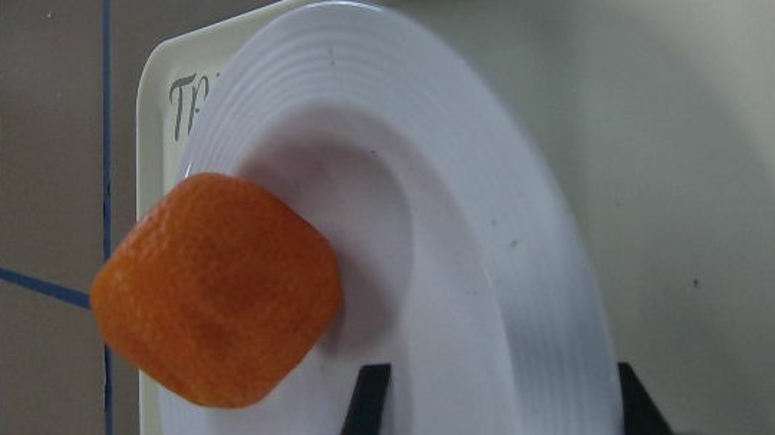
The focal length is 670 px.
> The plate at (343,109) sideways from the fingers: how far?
3.7 cm to the left
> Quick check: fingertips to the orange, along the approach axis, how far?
2.9 cm
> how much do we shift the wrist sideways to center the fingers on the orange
7.6 cm to the left
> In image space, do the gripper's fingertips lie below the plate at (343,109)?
yes
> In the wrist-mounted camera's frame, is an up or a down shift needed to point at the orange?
up
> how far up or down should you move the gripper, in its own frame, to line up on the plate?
6.9 cm up
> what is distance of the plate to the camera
17.0 cm
